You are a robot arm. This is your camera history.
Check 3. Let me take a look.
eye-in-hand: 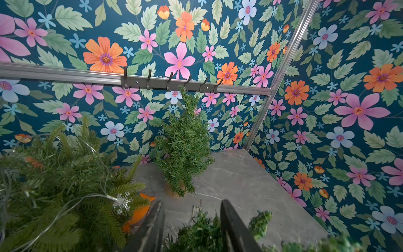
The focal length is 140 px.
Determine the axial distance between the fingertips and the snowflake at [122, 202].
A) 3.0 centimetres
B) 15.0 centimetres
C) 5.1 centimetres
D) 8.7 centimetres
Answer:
D
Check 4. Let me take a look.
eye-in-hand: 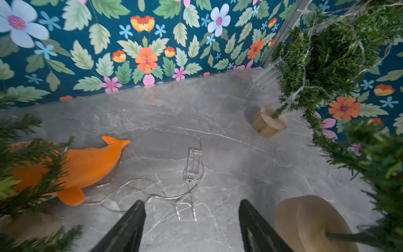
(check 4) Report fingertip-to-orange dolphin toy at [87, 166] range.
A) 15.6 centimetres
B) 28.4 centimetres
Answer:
B
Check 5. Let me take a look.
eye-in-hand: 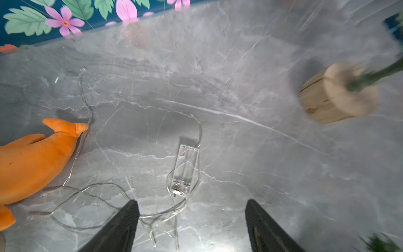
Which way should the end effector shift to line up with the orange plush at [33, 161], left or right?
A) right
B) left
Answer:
B
